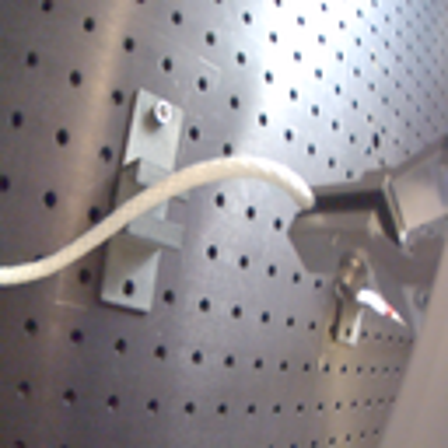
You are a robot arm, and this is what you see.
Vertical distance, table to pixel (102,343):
0.0 centimeters.
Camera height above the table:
18.8 centimeters.
